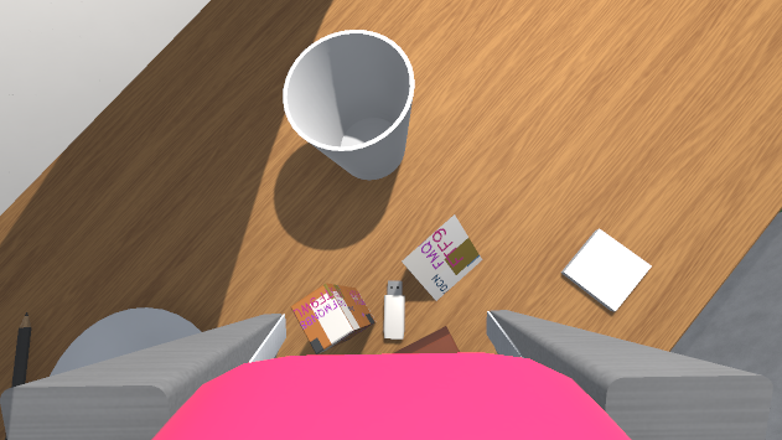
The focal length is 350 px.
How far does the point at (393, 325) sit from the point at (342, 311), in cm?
8.4
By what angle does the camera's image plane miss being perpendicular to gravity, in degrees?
15
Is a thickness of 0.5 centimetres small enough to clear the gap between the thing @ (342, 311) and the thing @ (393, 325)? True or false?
true
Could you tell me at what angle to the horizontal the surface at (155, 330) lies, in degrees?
17
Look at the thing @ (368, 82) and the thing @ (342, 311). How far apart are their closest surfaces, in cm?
8.6
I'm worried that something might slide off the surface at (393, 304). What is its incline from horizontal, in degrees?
0
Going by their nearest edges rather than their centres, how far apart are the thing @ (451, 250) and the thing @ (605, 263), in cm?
6.2
